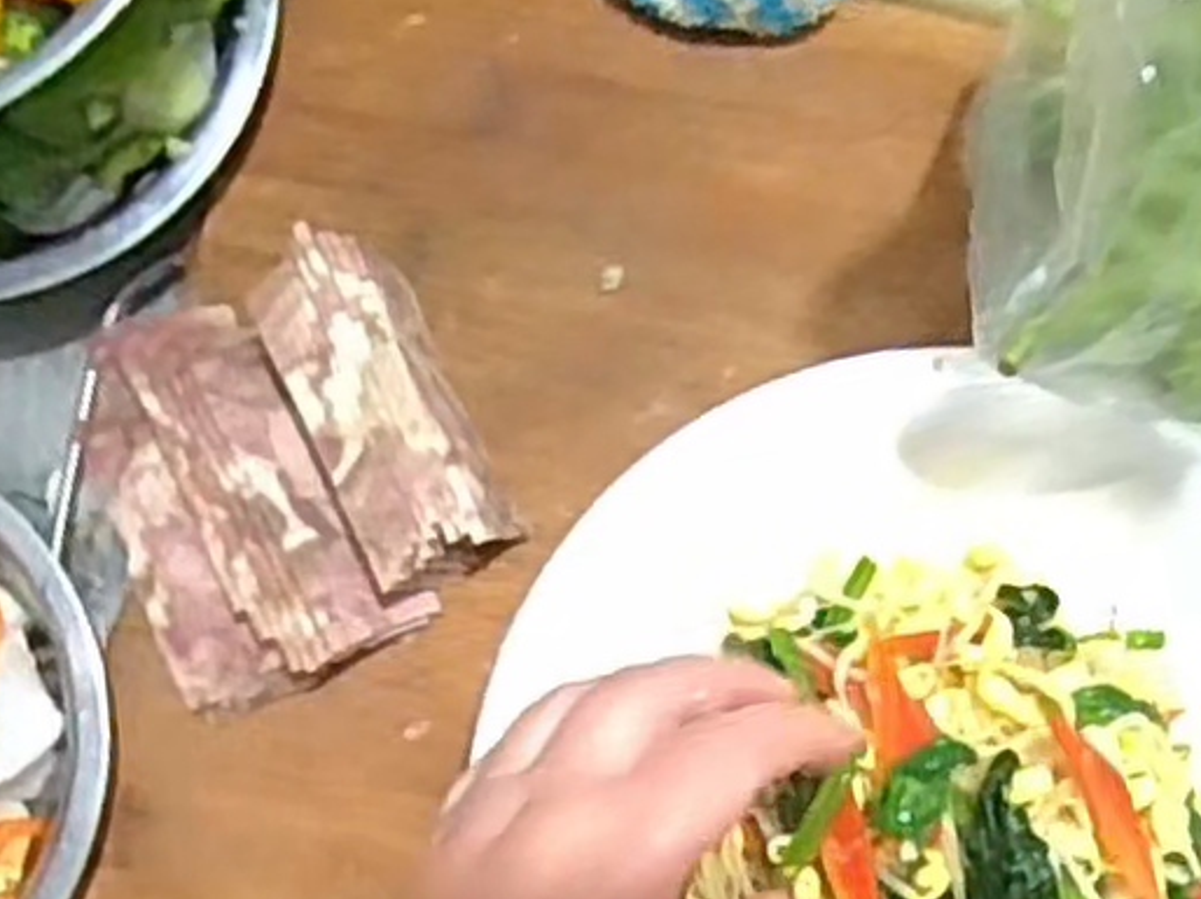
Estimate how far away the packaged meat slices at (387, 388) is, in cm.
41.2
